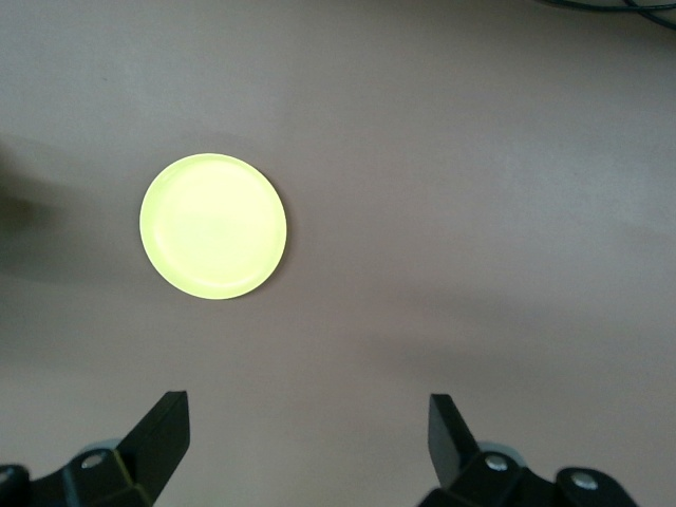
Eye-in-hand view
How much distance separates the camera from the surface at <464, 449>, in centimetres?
11.5 cm.
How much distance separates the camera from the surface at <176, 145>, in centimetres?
50.8 cm.
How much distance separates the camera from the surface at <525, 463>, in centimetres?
57.5 cm.
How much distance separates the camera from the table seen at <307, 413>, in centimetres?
56.5 cm.
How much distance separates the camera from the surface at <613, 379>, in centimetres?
55.7 cm.
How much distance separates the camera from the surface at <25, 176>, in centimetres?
51.3 cm.
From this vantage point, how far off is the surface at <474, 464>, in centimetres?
10.7 cm.
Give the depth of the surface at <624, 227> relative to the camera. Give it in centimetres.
52.6 cm.
